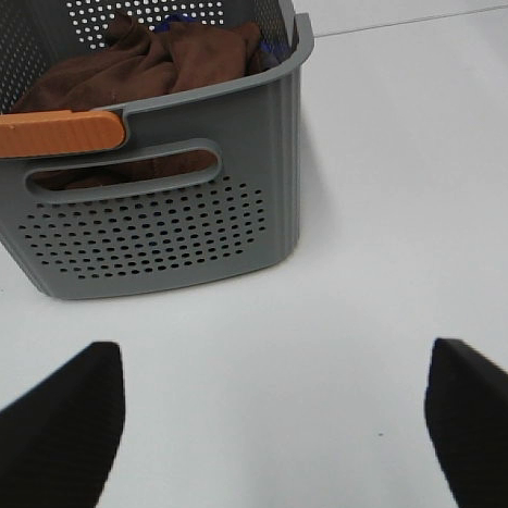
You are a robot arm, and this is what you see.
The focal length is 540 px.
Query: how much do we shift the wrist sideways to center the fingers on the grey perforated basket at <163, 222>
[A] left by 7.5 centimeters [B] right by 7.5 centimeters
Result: A
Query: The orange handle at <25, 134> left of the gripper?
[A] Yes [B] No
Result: A
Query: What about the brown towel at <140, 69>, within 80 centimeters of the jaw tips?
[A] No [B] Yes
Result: B
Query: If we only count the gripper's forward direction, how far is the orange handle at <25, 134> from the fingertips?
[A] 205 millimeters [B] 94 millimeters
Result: A
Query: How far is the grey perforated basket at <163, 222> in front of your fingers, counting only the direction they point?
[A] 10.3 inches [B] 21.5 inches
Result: A
